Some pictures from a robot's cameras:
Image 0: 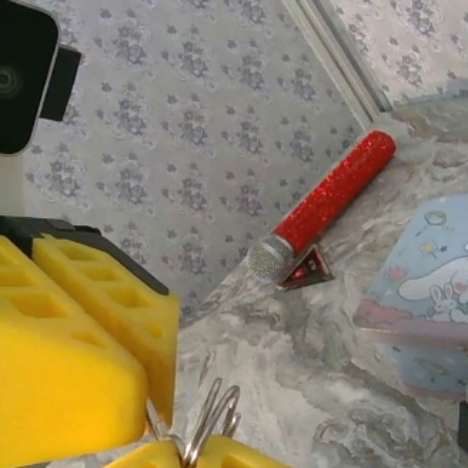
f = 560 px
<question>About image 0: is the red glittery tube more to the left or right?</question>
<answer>right</answer>
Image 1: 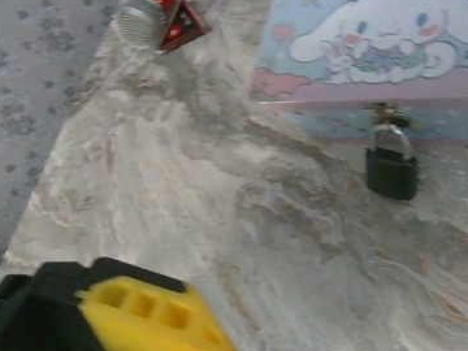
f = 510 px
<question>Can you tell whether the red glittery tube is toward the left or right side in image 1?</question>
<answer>left</answer>
